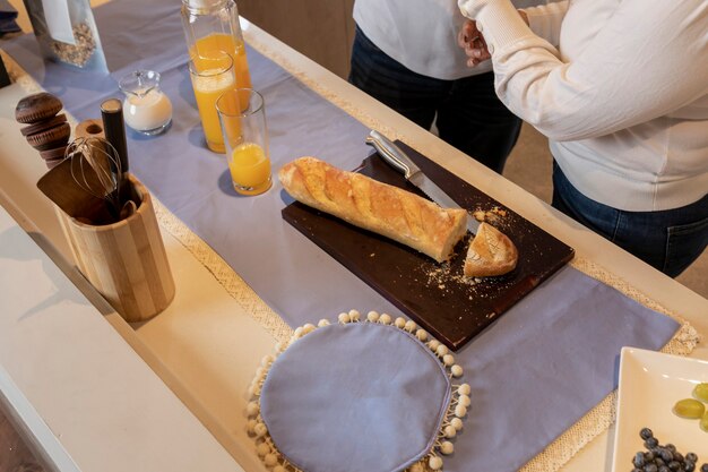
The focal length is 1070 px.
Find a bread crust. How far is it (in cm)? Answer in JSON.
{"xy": [376, 206], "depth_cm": 132.9}
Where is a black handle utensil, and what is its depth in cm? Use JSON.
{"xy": [117, 143], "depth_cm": 116.1}
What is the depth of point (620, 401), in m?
1.162
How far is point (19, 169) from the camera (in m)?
1.461
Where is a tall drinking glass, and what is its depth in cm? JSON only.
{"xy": [245, 139], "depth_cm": 143.7}
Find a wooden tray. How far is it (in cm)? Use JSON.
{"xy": [423, 273], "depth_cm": 130.1}
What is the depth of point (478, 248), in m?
1.283
